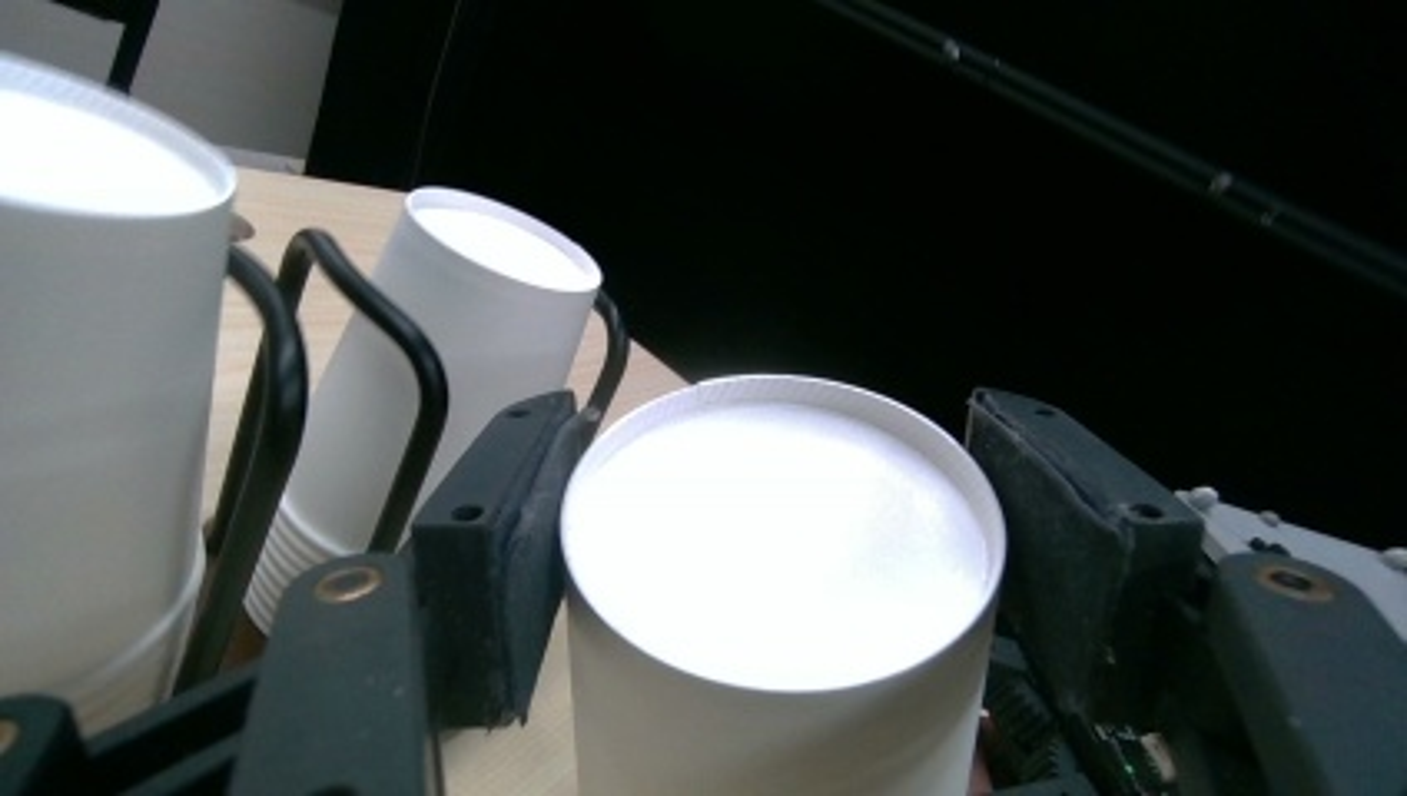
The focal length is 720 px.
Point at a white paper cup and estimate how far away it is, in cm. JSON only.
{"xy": [784, 535], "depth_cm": 8.8}
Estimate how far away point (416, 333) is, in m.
0.158
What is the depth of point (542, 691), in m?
0.254
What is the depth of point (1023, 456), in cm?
8.8
